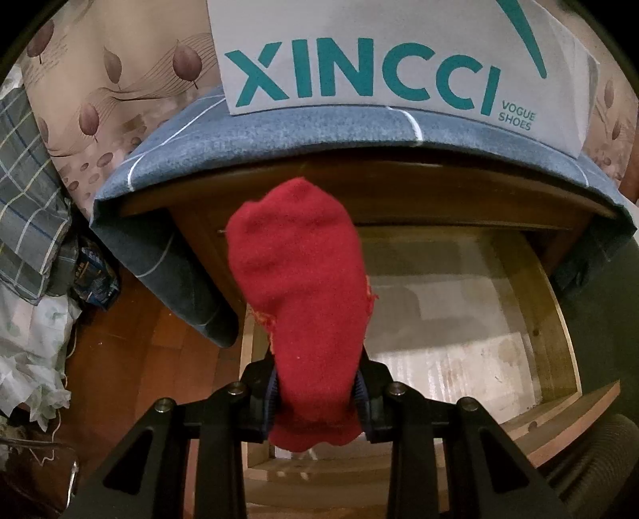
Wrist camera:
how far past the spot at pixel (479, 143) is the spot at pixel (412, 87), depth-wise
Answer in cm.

2.5

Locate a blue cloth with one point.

(279, 139)

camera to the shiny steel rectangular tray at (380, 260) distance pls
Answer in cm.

no shiny steel rectangular tray in view

